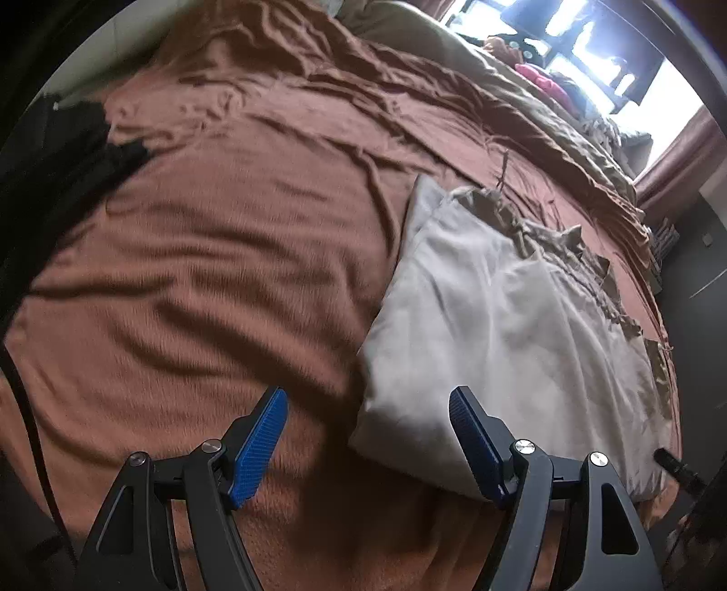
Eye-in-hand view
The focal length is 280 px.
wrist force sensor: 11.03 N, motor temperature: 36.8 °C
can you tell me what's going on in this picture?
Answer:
a robot gripper is held over a bed with a wrinkled brown cover, where a pale grey piece of cloth is laid out and bright light comes in from behind.
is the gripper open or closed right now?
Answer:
the gripper is open.
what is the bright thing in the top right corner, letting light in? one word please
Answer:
window
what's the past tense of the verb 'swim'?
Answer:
it's 'swam'
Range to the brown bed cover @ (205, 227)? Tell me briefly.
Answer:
0.174 m.
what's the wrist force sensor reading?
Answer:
the wrist force sensor reads 11.03 N.
